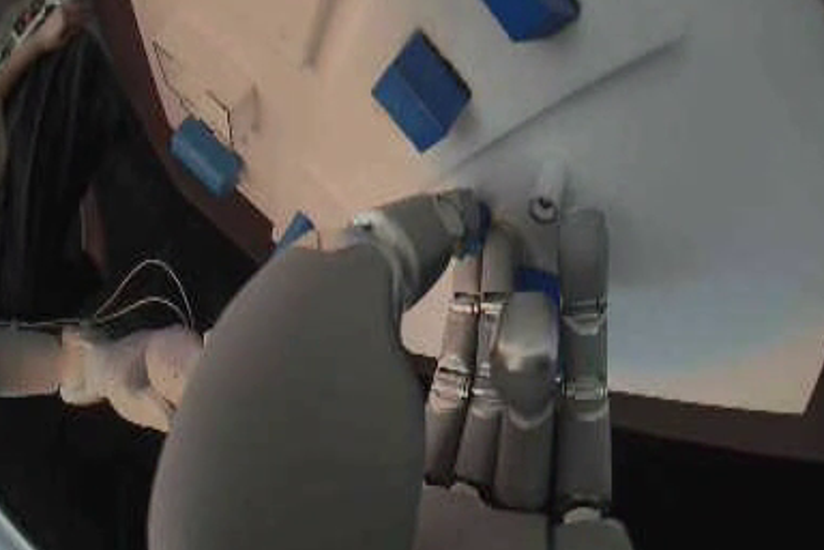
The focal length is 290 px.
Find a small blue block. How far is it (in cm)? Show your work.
Location: (419, 89)
Endpoints: (393, 61), (450, 125)
Size in pixels = √((450 - 393)² + (125 - 61)²) = 86 px
Real size ≈ 2.1 cm
Depth = focal length · real size / size in pixels = 290 · 2.1 / 86 = 7.1 cm
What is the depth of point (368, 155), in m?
0.132
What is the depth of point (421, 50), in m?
0.069
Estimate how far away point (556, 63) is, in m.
0.055
